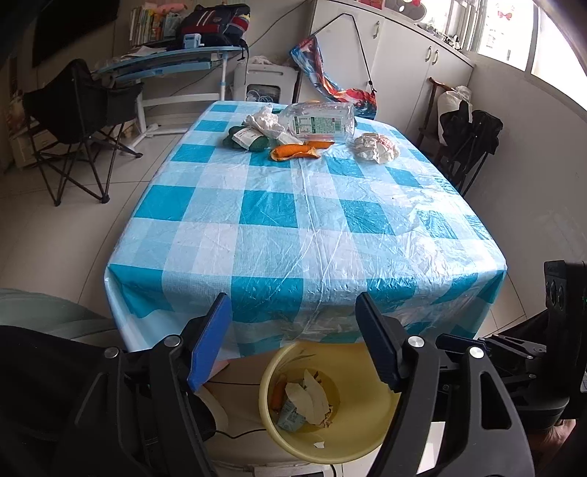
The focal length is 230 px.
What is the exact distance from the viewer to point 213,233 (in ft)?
0.628

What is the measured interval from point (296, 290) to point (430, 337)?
28.7cm

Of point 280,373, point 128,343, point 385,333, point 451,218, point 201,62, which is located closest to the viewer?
point 385,333

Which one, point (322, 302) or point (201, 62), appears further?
point (201, 62)

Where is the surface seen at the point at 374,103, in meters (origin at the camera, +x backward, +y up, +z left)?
(-1.133, 0.820, -0.501)

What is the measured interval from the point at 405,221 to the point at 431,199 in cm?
10.2

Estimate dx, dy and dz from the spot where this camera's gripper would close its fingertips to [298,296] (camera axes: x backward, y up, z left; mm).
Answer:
(-40, -10, -5)

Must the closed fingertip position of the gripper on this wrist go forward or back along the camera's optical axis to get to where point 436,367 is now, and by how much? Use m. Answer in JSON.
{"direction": "back", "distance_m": 0.076}

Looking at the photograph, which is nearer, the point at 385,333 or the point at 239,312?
the point at 385,333

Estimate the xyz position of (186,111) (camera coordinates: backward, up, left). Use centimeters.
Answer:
(-130.5, 90.9, 74.9)

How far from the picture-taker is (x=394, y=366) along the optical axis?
6.3cm

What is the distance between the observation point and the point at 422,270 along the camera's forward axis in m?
0.196

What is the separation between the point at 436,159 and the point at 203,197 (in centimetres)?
144.5

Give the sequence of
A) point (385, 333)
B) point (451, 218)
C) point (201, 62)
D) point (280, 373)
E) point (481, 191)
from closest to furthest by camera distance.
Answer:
1. point (385, 333)
2. point (451, 218)
3. point (280, 373)
4. point (201, 62)
5. point (481, 191)

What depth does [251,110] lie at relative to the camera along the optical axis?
1.442ft

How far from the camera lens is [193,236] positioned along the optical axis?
0.185m

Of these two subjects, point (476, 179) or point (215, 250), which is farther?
point (476, 179)

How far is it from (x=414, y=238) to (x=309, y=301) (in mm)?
146

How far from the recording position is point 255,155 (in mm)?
301

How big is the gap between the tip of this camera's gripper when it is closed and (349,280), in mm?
68

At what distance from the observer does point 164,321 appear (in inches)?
7.27

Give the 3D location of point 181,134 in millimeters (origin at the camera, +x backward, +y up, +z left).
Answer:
(-1264, 697, 736)

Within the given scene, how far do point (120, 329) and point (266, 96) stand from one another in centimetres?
136.4

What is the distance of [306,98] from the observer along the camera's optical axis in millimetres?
1164

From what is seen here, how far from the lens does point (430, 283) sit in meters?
0.190

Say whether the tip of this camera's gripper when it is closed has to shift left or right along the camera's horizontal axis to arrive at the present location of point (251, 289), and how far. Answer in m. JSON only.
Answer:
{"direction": "left", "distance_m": 0.030}

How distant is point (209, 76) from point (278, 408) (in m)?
1.677
